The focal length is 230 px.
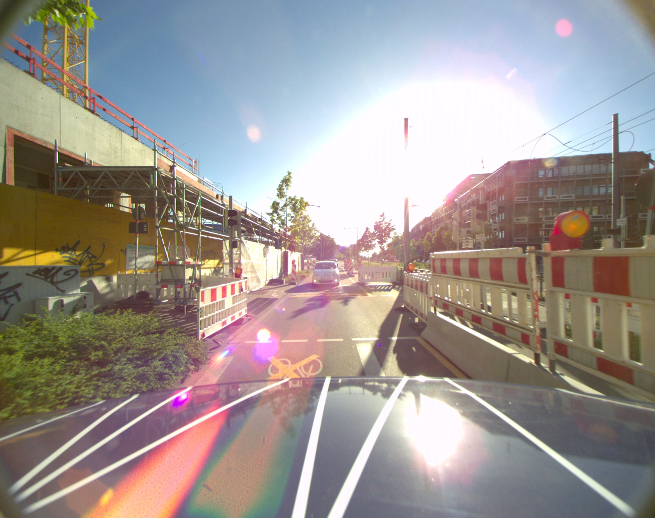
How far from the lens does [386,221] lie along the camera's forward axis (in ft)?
75.5

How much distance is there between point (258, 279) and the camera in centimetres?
1191

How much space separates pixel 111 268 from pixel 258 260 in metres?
5.80

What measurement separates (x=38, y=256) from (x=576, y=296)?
920 cm

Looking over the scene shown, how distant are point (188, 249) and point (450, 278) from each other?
11.2 m

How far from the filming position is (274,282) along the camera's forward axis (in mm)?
14287

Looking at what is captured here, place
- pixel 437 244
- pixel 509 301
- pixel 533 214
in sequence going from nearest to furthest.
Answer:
pixel 509 301 < pixel 533 214 < pixel 437 244

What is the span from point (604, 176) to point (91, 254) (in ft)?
230

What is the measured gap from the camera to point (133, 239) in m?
7.73

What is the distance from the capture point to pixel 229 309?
202 inches

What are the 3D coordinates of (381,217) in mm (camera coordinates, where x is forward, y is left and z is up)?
(23028, -5260, 4438)

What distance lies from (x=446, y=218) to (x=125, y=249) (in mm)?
84809

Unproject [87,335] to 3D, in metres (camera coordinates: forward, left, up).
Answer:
(3.27, 3.43, -1.04)

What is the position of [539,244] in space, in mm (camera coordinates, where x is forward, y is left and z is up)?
(45934, -42004, 3368)

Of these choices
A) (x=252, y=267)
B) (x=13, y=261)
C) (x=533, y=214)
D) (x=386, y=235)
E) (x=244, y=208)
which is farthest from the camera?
(x=533, y=214)

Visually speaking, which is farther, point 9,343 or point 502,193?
point 502,193

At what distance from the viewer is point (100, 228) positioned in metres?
6.58

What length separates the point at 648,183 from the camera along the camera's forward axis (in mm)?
3682

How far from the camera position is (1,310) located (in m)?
3.08

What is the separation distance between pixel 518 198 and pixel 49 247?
204 feet

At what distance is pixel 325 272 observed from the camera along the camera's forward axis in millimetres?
13672

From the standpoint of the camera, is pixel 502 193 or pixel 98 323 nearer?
pixel 98 323

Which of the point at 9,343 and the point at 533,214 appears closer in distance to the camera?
the point at 9,343
